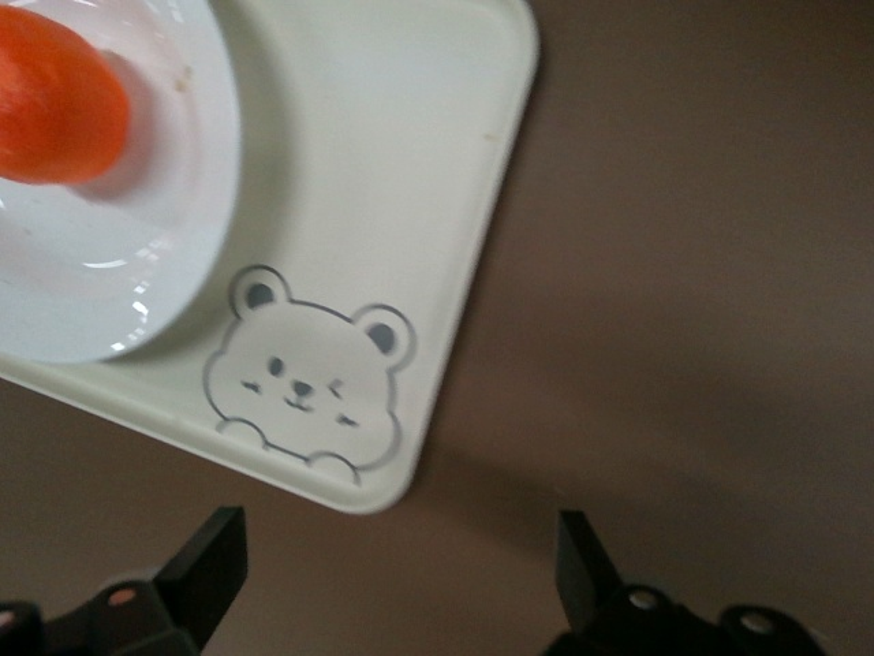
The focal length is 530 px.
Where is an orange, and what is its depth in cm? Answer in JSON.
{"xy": [64, 108], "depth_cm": 23.2}
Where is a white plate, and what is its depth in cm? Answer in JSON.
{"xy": [107, 256], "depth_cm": 28.8}
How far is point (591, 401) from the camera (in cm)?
25.5
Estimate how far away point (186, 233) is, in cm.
27.0
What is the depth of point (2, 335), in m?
0.292
